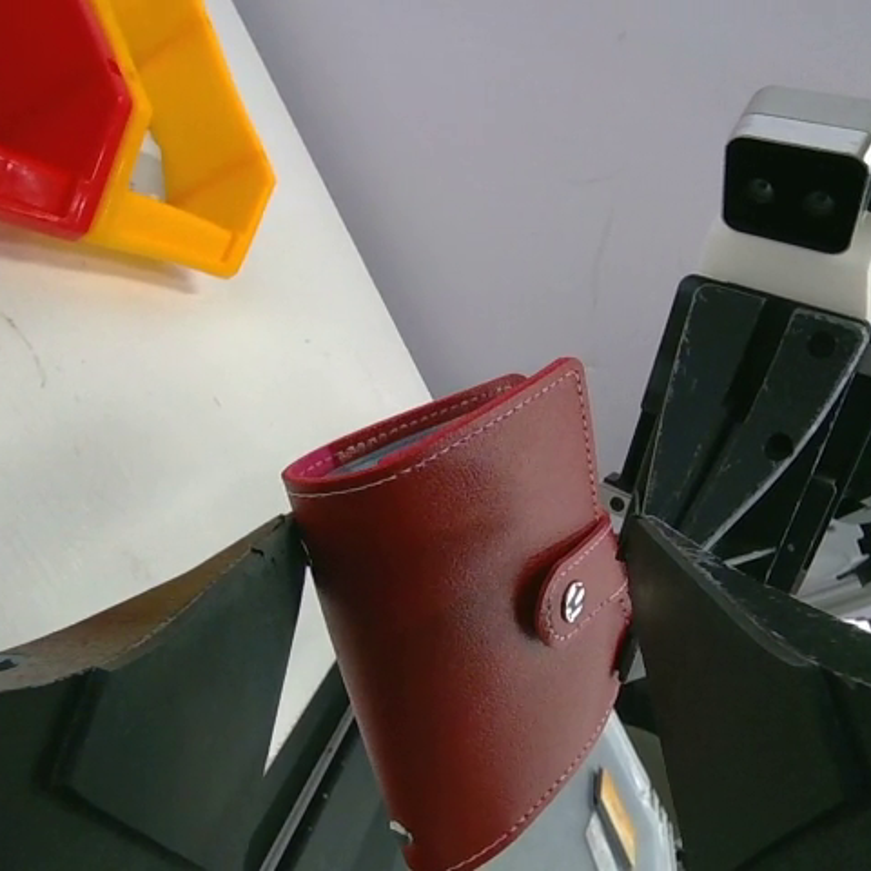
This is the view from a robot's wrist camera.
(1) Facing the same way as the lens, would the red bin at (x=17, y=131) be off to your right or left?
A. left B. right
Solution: A
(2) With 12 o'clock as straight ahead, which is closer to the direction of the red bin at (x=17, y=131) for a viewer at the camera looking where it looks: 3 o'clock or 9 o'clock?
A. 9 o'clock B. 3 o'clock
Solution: A
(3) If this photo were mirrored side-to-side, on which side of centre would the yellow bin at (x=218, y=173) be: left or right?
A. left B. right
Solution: B
